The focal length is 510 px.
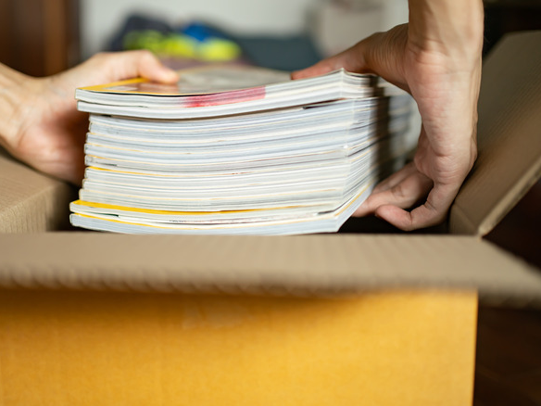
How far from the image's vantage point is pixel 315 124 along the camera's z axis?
0.54m

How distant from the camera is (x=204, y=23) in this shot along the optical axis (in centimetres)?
351

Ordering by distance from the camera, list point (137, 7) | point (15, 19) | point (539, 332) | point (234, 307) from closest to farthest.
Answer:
point (234, 307) → point (539, 332) → point (15, 19) → point (137, 7)

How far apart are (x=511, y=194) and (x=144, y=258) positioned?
1.03 ft

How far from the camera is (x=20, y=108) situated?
2.39ft

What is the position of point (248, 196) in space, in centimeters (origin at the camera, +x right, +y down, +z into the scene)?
(-2, -1, 56)

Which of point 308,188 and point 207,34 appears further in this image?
point 207,34

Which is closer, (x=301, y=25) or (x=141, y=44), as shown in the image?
(x=141, y=44)

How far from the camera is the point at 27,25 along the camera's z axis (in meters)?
2.72

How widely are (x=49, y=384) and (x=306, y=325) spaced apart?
0.26m

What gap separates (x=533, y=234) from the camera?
208cm

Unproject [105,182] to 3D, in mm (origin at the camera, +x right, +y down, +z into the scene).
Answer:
(-193, -24, 583)

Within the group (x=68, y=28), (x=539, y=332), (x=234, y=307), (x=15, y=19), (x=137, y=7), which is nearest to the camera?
(x=234, y=307)

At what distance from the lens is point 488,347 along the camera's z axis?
1.18 m

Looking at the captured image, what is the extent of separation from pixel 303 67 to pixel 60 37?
4.88 ft

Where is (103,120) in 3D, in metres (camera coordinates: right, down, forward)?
(-0.19, -0.09, 0.57)

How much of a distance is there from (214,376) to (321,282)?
204mm

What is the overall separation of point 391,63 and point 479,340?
842 mm

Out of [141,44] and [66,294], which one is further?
[141,44]

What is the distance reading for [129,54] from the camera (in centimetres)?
81

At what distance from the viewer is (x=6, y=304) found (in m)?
0.48

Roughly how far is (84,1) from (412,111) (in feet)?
11.3

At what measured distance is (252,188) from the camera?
0.56 meters
